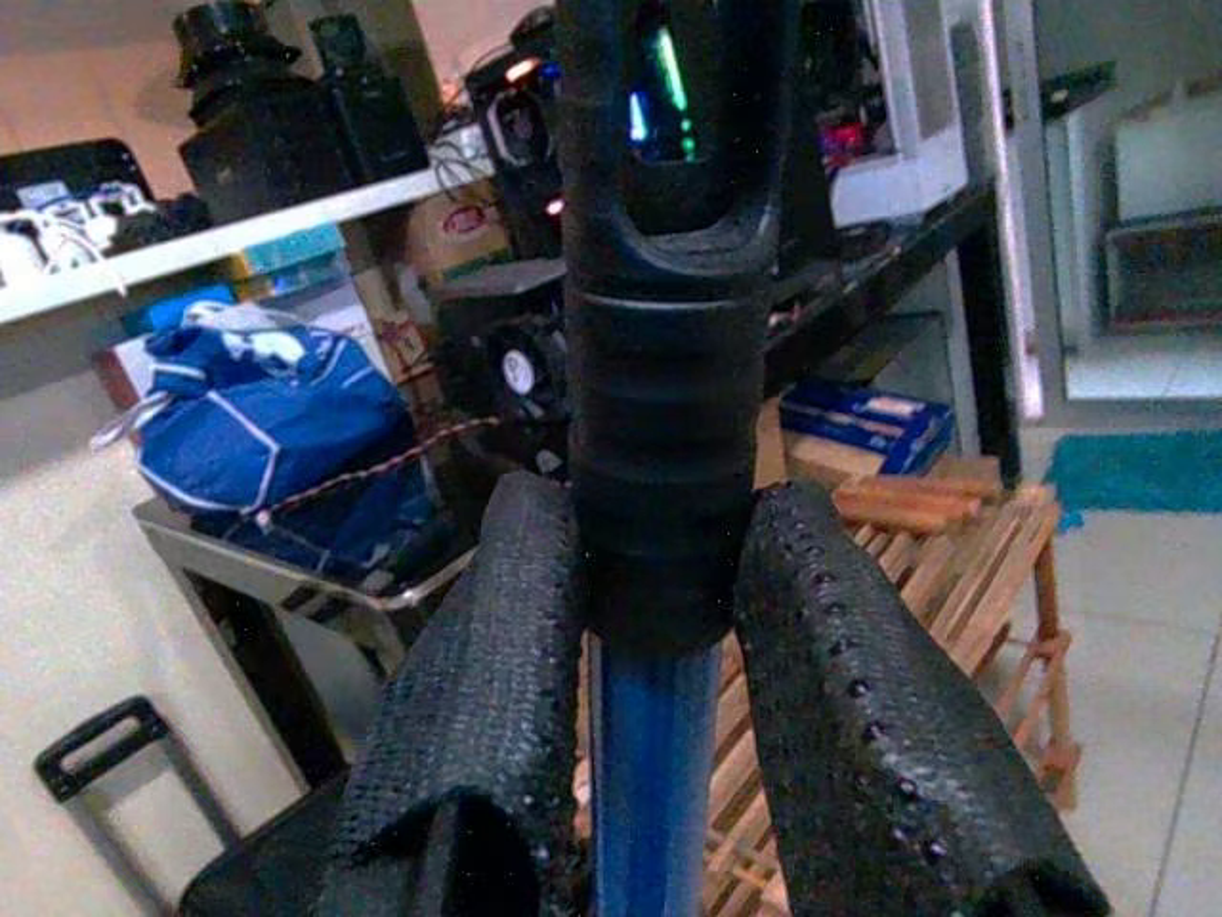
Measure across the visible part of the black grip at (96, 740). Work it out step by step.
Real size ≈ 7.7 cm
Endpoints: (84, 721), (114, 767)
Apparent size = √((114 − 84)² + (767 − 721)²) = 55 px
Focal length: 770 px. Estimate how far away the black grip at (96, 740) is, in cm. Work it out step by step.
Distance from the camera = focal length × real size / apparent size = 770 × 7.7 / 55 = 107.8 cm
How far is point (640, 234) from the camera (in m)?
0.08
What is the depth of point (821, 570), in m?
0.08
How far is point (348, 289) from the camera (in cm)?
112.5
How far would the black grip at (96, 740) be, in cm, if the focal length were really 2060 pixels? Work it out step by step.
Distance from the camera = focal length × real size / apparent size = 2060 × 7.7 / 55 = 288.4 cm
